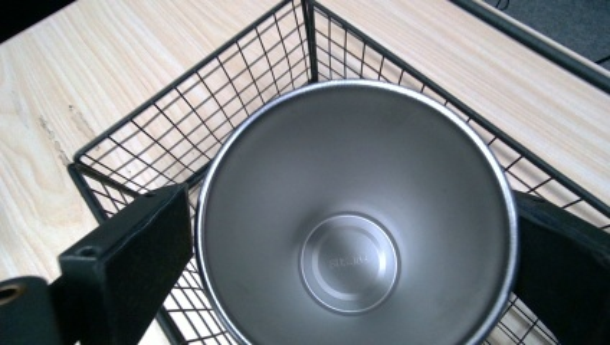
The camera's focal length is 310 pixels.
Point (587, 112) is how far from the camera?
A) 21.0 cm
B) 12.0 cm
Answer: A
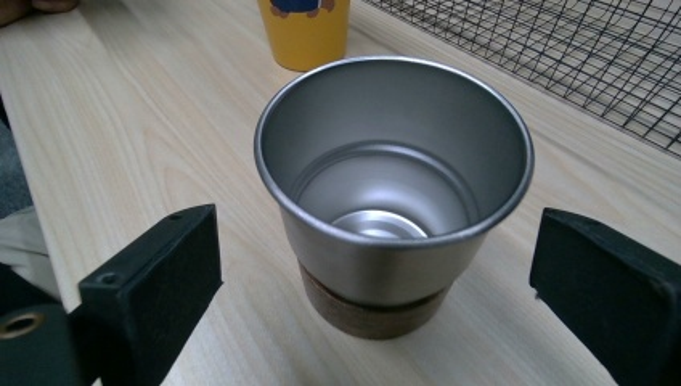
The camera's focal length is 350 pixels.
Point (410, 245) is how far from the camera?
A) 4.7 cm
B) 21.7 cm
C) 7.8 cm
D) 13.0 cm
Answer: C
